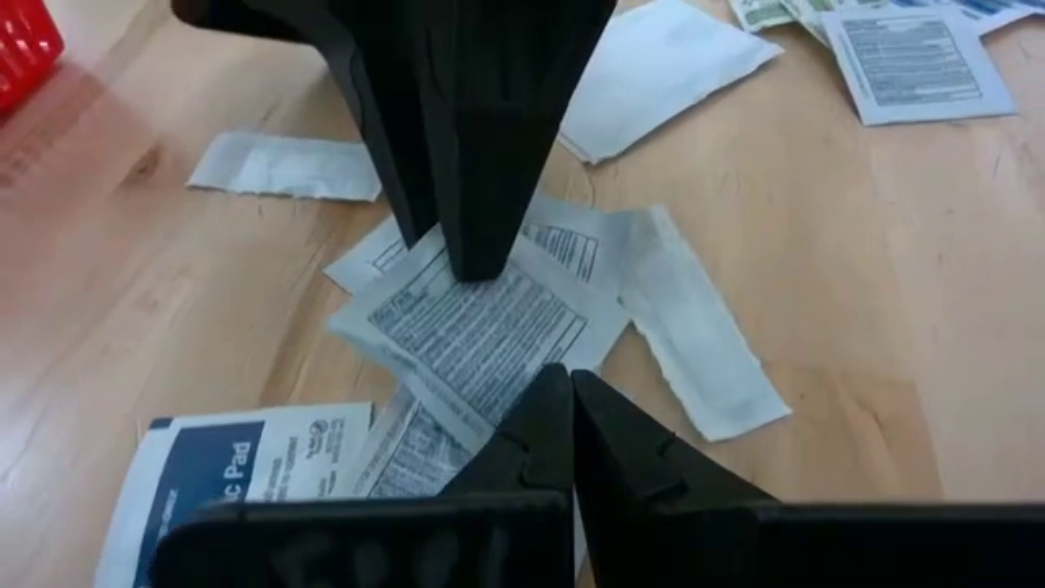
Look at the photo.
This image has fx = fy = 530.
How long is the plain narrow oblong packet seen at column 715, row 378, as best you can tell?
55 millimetres.
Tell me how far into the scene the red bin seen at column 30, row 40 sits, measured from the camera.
176 millimetres.
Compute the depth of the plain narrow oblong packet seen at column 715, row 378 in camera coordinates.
117 millimetres.
